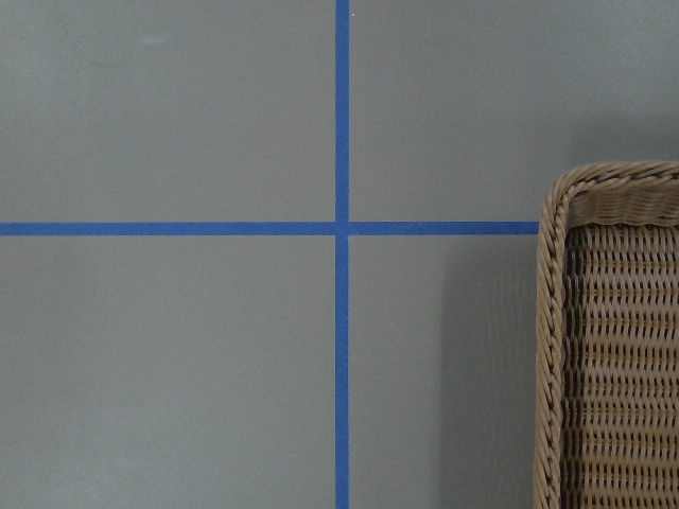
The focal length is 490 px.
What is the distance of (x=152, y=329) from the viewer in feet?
1.262

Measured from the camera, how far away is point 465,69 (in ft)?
1.232

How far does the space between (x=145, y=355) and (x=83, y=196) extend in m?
0.135

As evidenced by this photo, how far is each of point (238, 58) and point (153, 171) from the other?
0.110 m

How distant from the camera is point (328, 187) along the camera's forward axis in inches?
14.95

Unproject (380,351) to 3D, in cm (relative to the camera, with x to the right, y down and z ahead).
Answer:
(3.1, 7.3, 37.7)

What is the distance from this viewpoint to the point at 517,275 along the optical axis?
37.2cm

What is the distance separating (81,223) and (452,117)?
0.986 ft

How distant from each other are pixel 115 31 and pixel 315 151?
18.5cm

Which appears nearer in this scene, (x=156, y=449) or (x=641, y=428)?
(x=641, y=428)

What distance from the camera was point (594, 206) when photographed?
0.333 metres

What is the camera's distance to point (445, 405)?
0.373m

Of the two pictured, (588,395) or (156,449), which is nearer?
(588,395)

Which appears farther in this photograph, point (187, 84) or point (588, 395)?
point (187, 84)

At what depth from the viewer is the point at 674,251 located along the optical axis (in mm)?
353

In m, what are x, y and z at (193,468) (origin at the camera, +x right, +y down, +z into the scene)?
(-0.113, 0.165, 0.382)

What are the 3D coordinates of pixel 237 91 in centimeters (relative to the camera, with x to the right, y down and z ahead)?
(-7.9, -12.8, 38.3)

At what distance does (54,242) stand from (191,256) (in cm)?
11.0

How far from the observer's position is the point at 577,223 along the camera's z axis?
350 millimetres

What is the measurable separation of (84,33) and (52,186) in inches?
4.85

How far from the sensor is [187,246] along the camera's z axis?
38.4 cm
